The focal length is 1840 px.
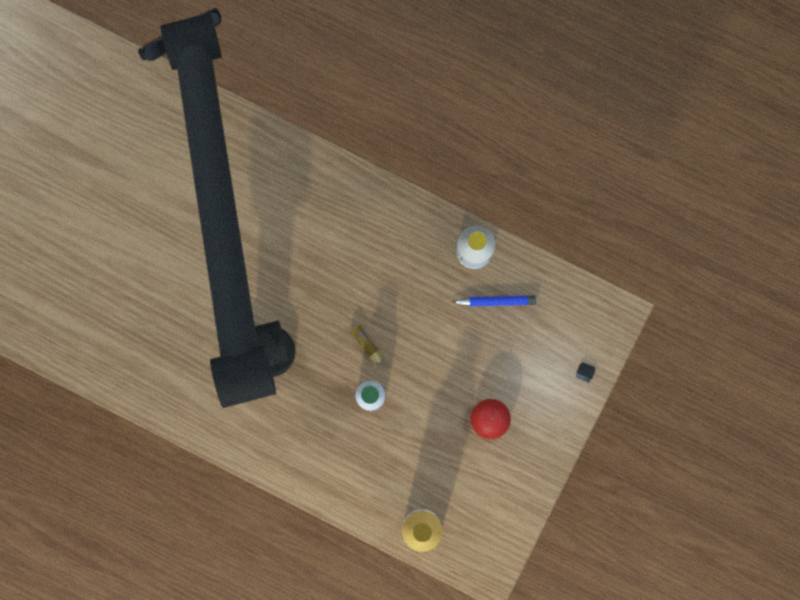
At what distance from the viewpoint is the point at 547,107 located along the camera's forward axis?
4004 mm

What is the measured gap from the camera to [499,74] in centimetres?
401.1

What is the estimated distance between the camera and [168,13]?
158.58 inches

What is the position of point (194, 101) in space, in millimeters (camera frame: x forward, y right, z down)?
(2540, -284, -274)

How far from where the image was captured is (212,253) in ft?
8.053

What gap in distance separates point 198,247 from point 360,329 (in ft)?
1.021

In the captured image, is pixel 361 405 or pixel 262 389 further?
pixel 361 405

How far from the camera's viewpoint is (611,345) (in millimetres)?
3109

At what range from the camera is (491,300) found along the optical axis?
310.1cm

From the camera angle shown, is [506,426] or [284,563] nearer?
[506,426]

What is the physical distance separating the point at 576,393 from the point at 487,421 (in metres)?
0.172

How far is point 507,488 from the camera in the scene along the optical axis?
3.089m

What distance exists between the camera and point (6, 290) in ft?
10.248

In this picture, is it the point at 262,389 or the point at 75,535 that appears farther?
the point at 75,535

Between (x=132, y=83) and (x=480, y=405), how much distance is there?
813 millimetres

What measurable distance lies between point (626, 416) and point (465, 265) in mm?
970

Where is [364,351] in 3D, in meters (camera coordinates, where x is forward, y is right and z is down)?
(3.097, -0.060, 0.087)

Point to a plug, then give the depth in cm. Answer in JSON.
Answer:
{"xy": [585, 372], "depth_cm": 309.7}
